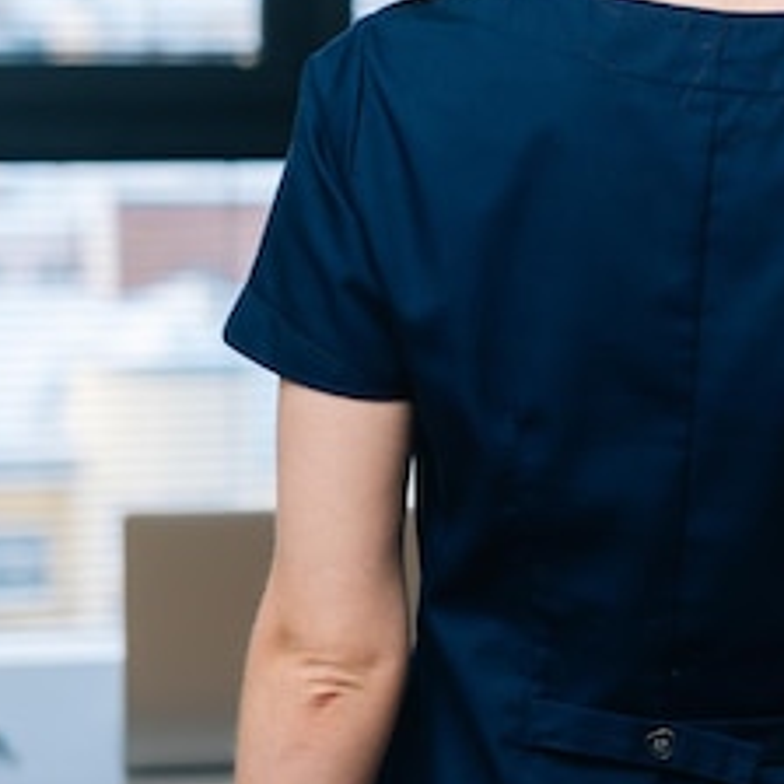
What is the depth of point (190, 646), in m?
3.029
